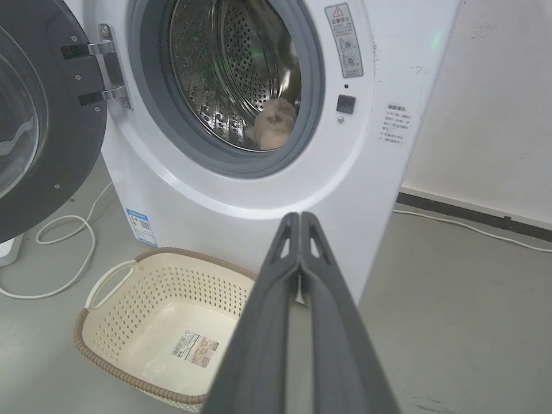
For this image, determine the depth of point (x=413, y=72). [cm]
~29.8 cm
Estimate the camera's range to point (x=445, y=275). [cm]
~74.7 cm
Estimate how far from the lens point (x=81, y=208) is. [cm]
~96.8 cm
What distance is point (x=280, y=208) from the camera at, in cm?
~51.7 cm
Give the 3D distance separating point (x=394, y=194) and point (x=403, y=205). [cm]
~64.9 cm
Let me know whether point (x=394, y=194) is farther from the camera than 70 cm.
nope
